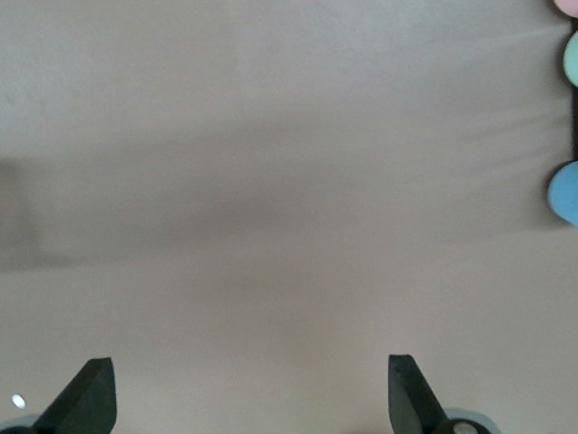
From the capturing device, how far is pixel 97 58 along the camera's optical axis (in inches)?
22.17

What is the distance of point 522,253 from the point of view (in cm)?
61.1

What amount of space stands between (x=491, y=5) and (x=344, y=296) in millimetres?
403

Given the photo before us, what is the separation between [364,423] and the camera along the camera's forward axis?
720mm

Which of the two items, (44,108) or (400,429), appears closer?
(400,429)

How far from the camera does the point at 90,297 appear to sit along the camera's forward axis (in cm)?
68.0

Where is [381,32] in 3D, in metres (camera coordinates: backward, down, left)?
(-0.532, -0.215, -0.107)

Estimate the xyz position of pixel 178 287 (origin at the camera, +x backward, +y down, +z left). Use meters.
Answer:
(-0.663, 0.098, 0.156)

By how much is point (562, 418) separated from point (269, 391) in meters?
0.428

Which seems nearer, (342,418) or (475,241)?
(475,241)

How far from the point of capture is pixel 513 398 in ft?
2.249

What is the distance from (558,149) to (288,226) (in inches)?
13.59

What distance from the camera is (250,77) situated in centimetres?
56.0

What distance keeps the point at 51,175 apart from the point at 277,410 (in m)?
0.472

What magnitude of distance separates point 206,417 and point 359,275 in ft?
1.111

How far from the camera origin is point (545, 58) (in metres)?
0.529

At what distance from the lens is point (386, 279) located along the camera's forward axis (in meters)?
0.637

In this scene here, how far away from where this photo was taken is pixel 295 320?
66.9cm

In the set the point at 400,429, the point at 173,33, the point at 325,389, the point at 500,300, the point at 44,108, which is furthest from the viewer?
the point at 325,389

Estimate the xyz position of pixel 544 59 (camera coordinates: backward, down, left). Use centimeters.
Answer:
(-53.0, -18.1, -29.5)

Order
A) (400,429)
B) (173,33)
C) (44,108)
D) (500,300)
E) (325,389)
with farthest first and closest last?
(325,389) > (500,300) > (44,108) > (173,33) > (400,429)

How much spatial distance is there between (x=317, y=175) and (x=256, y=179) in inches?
3.06

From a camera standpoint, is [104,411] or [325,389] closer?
[104,411]
